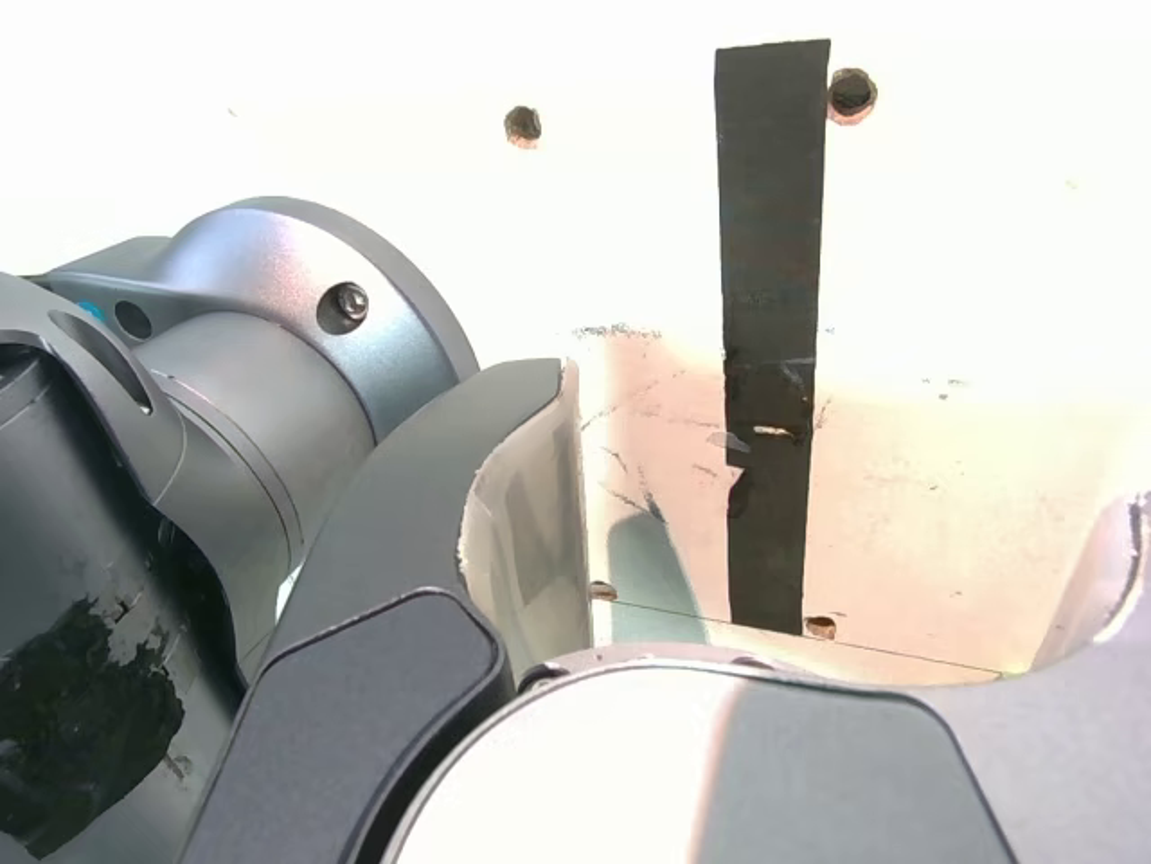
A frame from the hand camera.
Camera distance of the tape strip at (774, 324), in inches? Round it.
About 6 inches from the camera.
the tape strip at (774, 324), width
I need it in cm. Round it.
2 centimeters
